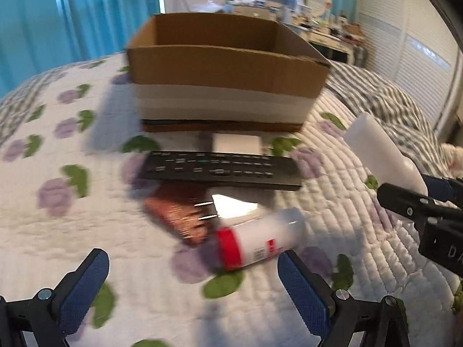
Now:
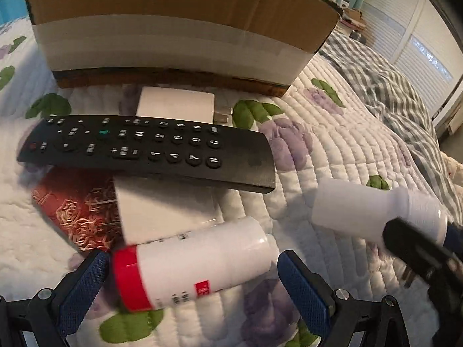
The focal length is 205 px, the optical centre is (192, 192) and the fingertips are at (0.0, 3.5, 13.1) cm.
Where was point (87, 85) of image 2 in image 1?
[169, 131]
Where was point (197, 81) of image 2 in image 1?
[243, 127]
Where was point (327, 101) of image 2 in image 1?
[333, 128]
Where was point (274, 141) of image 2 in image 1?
[298, 162]
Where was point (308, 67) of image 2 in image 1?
[317, 104]
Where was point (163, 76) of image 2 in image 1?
[222, 125]
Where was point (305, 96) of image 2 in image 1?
[317, 127]
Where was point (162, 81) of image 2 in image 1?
[222, 128]
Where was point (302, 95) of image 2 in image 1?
[314, 127]
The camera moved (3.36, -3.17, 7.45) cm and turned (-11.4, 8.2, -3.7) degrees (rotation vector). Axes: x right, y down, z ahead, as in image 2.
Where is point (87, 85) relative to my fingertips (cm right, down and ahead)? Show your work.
Same point in image 1: (169, 131)
Lens distortion: too large to triangulate
Estimated depth ≈ 14.1 cm
Right of the camera ≈ -8.9 cm
Down from the camera ≈ -9.1 cm
Offset = (right, down, depth) - fingertips = (-8.9, -9.1, 14.1) - (0.0, 3.5, 13.1) = (-8.9, -12.6, 1.0) cm
Would the fingertips close on that exact spot? no
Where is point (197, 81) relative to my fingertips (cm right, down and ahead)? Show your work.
Same point in image 1: (243, 127)
Lens distortion: too large to triangulate
Estimated depth ≈ 14.9 cm
Right of the camera ≈ 0.4 cm
Down from the camera ≈ -9.0 cm
Offset = (right, down, depth) - fingertips = (0.4, -9.0, 14.9) - (0.0, 3.5, 13.1) = (0.4, -12.5, 1.8) cm
Would the fingertips close on that exact spot? no
